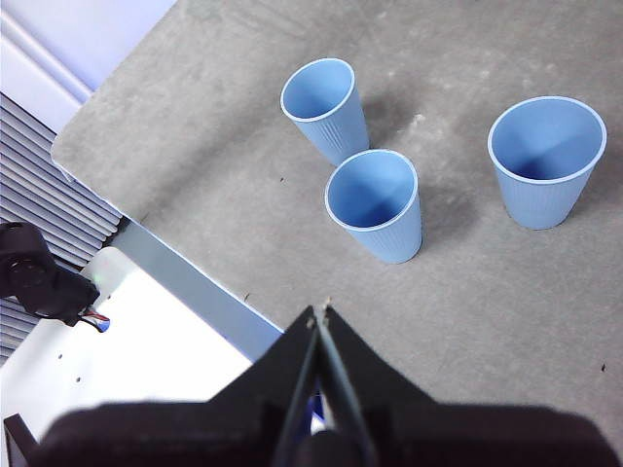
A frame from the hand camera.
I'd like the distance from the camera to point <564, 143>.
38.2 cm
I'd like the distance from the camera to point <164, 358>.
51.0 cm
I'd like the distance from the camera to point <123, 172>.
68.3 cm
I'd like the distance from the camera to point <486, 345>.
39.3 cm
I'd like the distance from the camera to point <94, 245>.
167.5 cm
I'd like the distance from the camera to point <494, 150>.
36.7 cm
